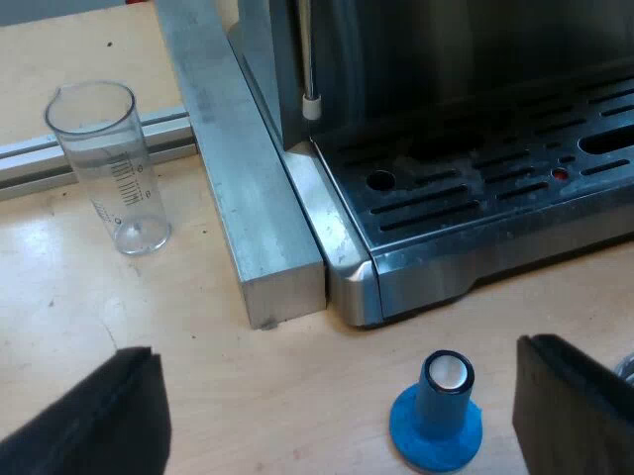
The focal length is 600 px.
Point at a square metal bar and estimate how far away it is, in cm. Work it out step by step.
Location: (249, 198)
Edges: (205, 166), (273, 145)
Size in pixels = sqrt((273 - 205)^2 + (166 - 145)^2) = 71 px
Real size ≈ 5.0 cm
Depth = focal length * real size / size in pixels = 600 * 5.0 / 71 = 42.3 cm
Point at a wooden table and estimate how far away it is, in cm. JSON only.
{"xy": [59, 298], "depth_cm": 40.9}
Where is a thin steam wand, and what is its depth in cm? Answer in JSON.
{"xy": [310, 94], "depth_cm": 38.8}
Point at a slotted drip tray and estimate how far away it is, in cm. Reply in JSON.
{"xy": [475, 203], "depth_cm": 37.8}
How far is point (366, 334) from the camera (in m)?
0.383
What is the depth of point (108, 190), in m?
0.380
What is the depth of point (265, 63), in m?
0.410
